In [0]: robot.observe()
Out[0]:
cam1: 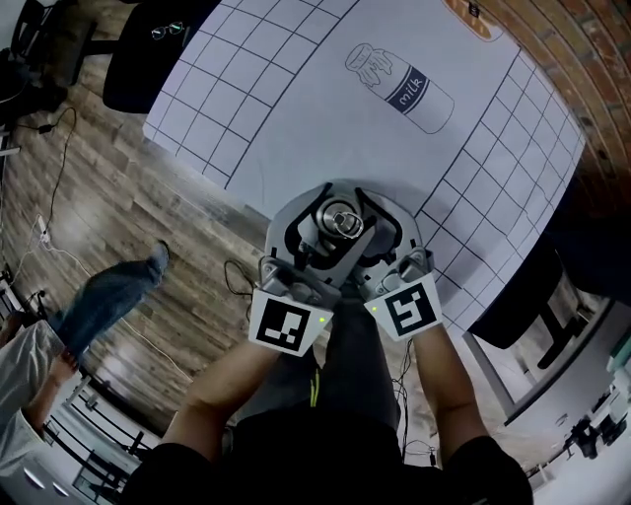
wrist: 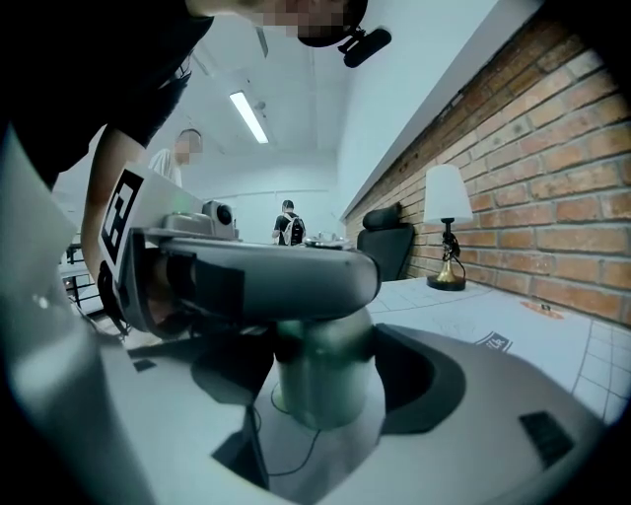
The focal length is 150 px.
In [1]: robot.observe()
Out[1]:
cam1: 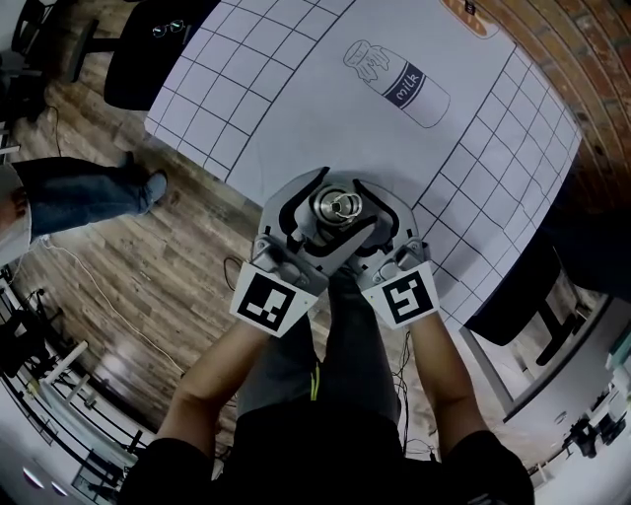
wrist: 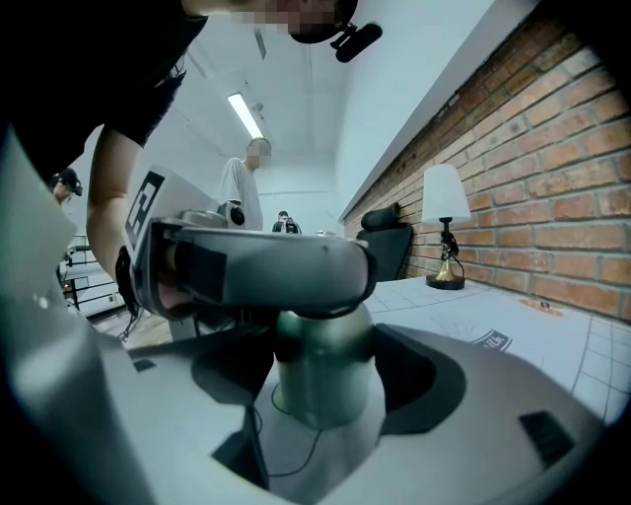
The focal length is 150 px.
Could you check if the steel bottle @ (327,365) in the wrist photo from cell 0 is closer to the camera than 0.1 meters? Yes.
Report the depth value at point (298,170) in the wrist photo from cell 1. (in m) Approximately 3.45 meters.
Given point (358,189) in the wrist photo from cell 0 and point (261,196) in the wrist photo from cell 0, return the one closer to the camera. Point (358,189) in the wrist photo from cell 0.
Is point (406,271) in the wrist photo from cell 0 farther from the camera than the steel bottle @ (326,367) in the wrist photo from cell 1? Yes.
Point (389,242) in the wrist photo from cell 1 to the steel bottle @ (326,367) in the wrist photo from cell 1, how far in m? Approximately 0.94 meters.
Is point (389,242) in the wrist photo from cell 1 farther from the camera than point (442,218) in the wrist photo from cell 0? Yes.
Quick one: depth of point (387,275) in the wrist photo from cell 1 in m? Approximately 0.83 meters.
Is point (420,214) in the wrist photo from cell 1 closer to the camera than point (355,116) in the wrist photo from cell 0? Yes.
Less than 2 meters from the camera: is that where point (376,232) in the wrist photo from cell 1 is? Yes.
